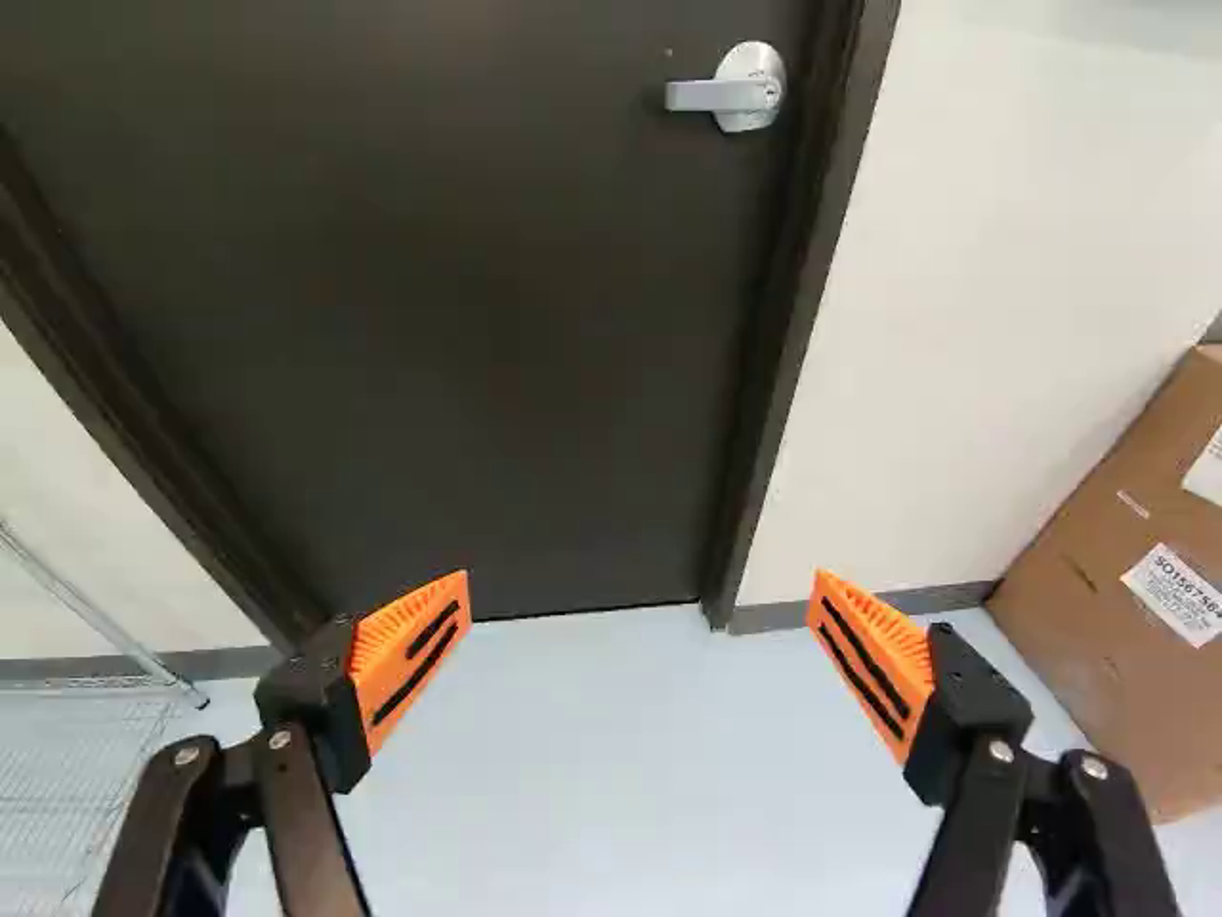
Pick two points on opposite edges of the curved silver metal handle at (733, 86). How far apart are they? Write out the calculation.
Physical size: about 12.3 cm
Edges: (667, 86), (783, 86)
Apparent size = 783 - 667 = 116 px
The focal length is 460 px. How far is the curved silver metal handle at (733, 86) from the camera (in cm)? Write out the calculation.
Depth = focal length * physical size / apparent size = 460 * 12.3 / 116 = 48.8 cm
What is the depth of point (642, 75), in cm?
51.3
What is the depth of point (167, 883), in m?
0.075
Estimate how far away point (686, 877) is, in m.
0.739
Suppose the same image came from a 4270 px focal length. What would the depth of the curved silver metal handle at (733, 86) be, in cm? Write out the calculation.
Depth = focal length * physical size / apparent size = 4270 * 12.3 / 116 = 452.8 cm
